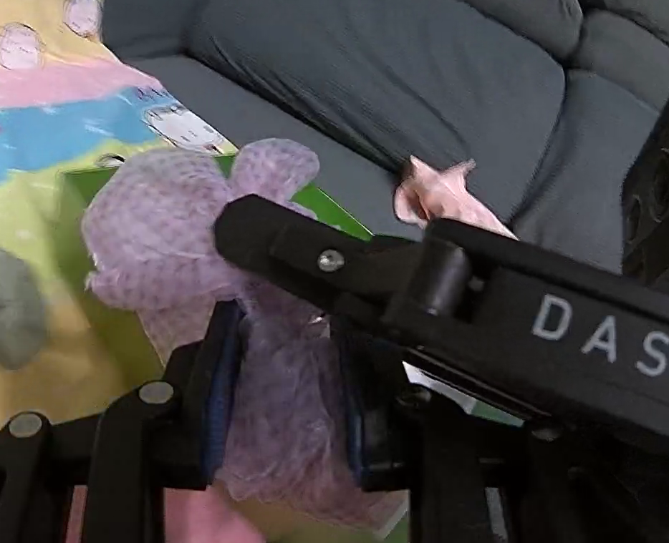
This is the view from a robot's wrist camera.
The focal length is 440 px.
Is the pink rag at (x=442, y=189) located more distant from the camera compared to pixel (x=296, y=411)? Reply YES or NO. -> YES
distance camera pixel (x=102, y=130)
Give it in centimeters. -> Around 38.6 cm.
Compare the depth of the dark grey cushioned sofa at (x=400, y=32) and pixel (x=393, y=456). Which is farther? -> Looks like the dark grey cushioned sofa at (x=400, y=32).
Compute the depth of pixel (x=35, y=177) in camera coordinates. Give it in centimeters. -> Around 30.8 cm.
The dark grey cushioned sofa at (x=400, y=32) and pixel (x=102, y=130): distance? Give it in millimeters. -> Looks like 514 mm.
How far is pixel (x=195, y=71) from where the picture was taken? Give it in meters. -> Its depth is about 0.693 m.
